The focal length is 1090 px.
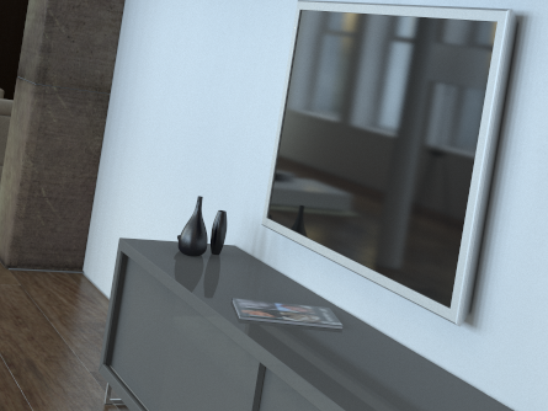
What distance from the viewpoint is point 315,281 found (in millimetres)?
3641

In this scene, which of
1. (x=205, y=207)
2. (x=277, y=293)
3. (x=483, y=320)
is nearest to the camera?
(x=483, y=320)

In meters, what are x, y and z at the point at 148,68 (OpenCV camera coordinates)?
(-0.63, -0.69, 5.56)

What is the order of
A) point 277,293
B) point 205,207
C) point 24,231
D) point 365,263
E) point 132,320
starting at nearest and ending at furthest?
point 365,263 → point 277,293 → point 132,320 → point 205,207 → point 24,231

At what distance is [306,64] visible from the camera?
12.2 feet

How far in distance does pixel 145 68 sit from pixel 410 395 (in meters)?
3.32

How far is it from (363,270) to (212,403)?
0.57m

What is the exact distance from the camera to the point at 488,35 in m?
2.73

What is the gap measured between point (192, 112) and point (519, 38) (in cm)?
239

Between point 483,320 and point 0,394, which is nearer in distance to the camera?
point 483,320

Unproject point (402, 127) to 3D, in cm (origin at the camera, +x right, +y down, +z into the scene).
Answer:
(36, -22, 309)

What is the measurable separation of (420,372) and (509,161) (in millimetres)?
594

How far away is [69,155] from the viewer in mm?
6119

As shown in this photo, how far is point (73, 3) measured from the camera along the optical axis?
5967 mm

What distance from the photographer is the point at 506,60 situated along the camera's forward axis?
8.83ft

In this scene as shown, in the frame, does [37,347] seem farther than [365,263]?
Yes

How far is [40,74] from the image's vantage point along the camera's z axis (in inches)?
235

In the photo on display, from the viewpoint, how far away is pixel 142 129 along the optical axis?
5543 millimetres

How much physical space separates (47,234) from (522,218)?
396 cm

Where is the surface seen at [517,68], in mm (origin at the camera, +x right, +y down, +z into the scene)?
(615, -345, 2703)

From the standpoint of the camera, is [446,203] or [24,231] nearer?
[446,203]

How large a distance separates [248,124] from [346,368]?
1696 millimetres

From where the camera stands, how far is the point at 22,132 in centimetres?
611
